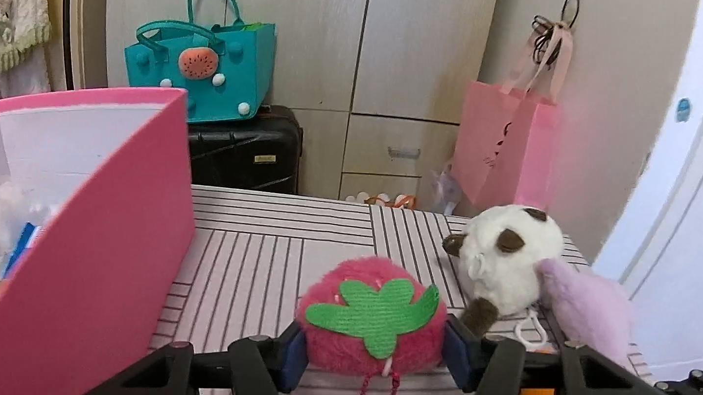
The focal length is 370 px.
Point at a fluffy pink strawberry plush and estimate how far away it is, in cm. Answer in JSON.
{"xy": [369, 321], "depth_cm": 13.5}
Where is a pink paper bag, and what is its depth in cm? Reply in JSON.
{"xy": [505, 146], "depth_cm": 66.4}
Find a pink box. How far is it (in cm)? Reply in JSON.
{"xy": [79, 308], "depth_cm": 9.9}
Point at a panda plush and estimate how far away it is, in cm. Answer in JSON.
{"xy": [500, 246], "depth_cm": 21.5}
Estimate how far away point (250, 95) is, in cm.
69.5
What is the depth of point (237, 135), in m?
0.717
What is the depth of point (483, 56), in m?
0.943
